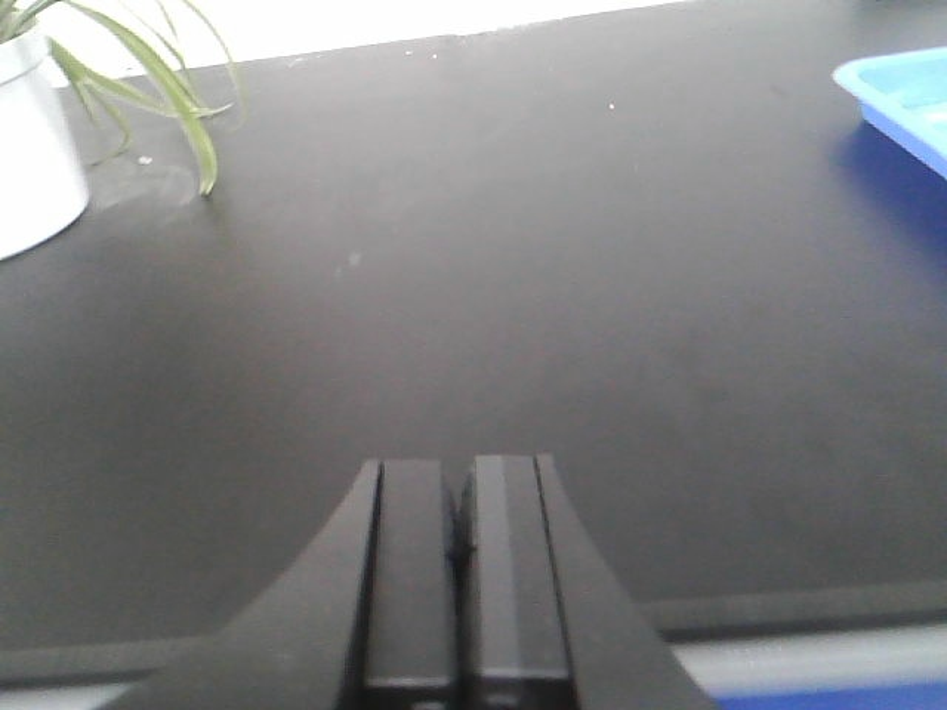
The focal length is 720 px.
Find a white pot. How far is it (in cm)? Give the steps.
Position in the image: (45, 193)
Opposite edges: (44, 37), (44, 240)
Apparent size = 240 - 37 = 203 px
Actual size ~ 13.8 cm
Distance from the camera = focal length * actual size / apparent size = 720 * 13.8 / 203 = 48.9 cm
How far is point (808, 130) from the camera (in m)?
0.511
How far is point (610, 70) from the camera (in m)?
0.665
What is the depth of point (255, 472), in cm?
31.5
